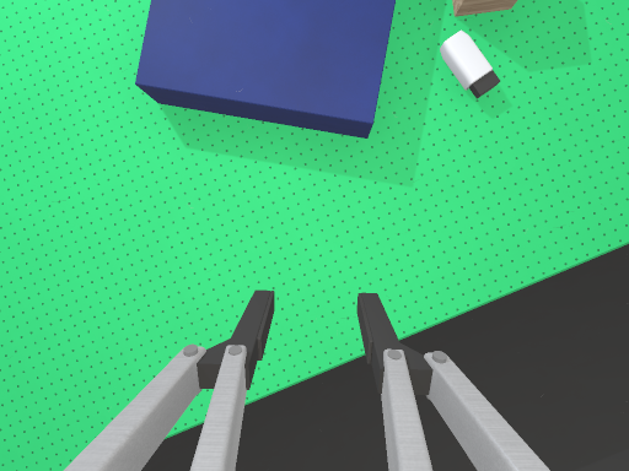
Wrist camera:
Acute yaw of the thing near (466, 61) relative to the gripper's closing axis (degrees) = 55
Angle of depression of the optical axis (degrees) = 88
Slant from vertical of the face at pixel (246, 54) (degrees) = 90
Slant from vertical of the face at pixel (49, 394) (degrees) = 90
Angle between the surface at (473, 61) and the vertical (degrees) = 90
